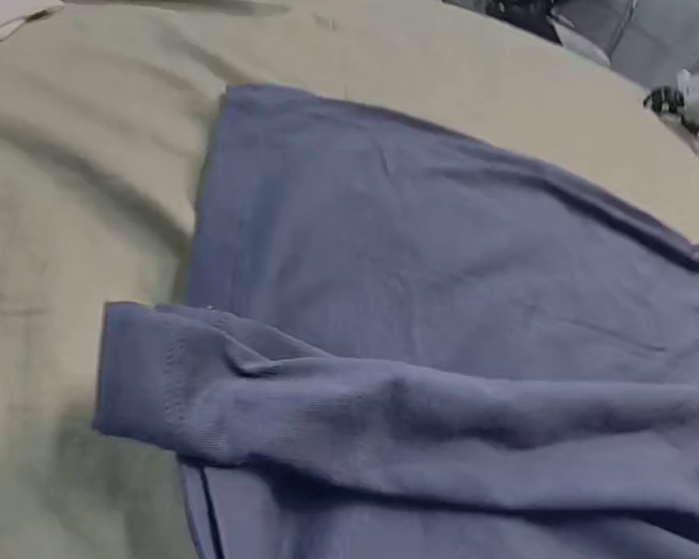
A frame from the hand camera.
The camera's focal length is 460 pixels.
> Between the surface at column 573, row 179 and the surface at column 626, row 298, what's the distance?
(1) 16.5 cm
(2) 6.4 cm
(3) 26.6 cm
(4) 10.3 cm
4
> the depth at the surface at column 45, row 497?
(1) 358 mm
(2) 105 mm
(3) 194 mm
2
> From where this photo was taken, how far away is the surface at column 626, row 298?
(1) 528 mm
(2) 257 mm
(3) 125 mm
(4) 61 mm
2
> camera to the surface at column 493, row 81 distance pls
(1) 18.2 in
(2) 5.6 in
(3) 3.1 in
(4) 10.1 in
1
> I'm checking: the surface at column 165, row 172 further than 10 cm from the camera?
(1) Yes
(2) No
1
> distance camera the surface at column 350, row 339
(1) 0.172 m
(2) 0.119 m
1
